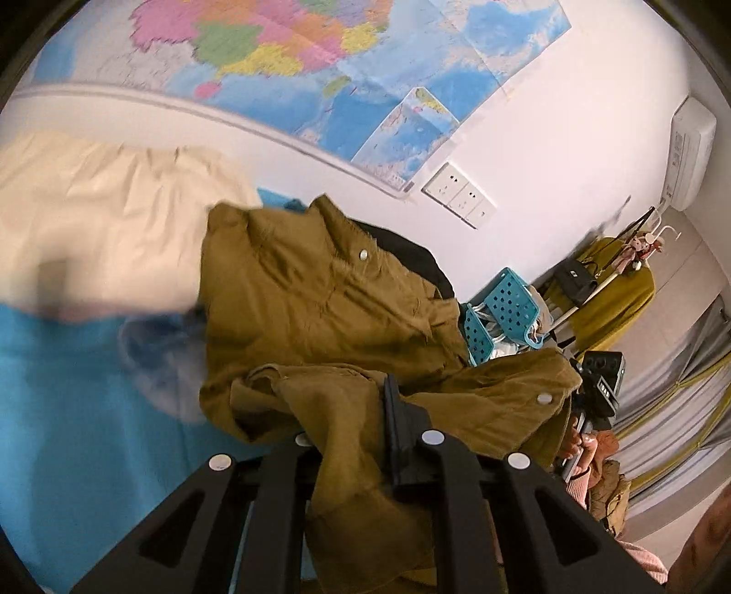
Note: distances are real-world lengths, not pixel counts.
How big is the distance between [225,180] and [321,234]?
162mm

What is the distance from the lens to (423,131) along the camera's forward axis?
44.4 centimetres

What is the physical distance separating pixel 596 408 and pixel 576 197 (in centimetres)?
85.4

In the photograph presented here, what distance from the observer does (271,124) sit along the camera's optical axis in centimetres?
34.7

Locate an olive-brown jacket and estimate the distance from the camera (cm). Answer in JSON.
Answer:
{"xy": [320, 301], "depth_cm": 32.5}

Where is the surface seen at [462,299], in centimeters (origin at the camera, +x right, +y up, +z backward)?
(37.8, 5.5, -108.7)

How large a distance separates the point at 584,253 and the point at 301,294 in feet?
4.638

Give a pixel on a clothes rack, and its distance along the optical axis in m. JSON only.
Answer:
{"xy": [601, 288], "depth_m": 0.945}

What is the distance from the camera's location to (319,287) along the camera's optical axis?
0.324 meters

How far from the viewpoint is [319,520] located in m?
0.066

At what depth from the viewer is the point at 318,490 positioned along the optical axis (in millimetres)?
69

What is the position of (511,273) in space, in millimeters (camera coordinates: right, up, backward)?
(550, 154, -978)

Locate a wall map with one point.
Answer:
(320,59)

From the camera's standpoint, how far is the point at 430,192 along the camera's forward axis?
1.896 feet

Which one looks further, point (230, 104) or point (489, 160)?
point (489, 160)

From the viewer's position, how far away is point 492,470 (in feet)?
0.239

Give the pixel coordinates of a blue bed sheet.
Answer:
(68, 411)

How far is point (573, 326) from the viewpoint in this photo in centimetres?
105.7

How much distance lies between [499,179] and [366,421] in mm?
719

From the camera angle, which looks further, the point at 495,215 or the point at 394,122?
the point at 495,215

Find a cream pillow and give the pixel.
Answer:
[105,219]

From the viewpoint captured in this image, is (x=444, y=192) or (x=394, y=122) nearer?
(x=394, y=122)
